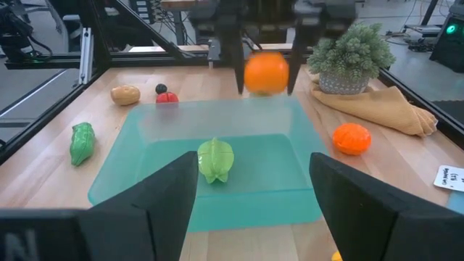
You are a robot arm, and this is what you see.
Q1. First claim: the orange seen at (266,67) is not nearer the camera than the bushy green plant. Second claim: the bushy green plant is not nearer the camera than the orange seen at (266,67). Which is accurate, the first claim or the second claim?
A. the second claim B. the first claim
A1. A

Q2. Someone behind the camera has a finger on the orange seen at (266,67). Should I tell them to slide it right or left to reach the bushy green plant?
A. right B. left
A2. A

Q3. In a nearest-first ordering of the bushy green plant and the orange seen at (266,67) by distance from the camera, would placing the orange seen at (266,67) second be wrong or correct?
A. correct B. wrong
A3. B

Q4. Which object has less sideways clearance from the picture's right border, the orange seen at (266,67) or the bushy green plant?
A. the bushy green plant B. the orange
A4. A

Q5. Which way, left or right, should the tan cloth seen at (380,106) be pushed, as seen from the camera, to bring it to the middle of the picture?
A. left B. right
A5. A

